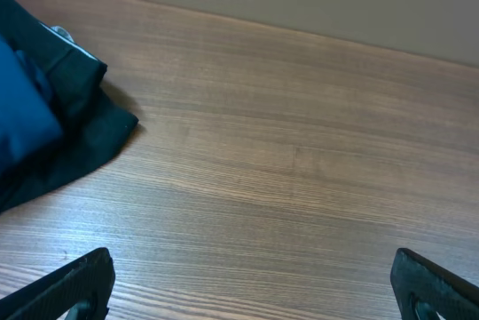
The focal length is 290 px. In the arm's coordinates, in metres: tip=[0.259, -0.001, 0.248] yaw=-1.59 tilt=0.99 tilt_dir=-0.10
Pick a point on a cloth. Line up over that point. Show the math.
Cloth: pixel (98, 124)
Spot straight below the gripper: (224, 308)
Gap right in the image ≈ -0.181 m
Gap up in the image ≈ 0.214 m
Image right, in the arm's axes = (cos(yaw), sin(yaw)) = (cos(-1.59), sin(-1.59)) = (-0.019, -1.000)
Image up, in the arm's axes = (-sin(yaw), cos(yaw)) = (1.000, -0.019)
Move = gap right · image right + gap up · image up = -0.181 · (-0.019, -1.000) + 0.214 · (1.000, -0.019) = (0.217, 0.177) m
Target = tip + move = (0.259, -0.001) + (0.217, 0.177) = (0.476, 0.176) m
Length of the move = √(0.217² + 0.177²) = 0.280 m
Lined up before the move (within 0.02 m)? 0.280 ≥ 0.02, so no
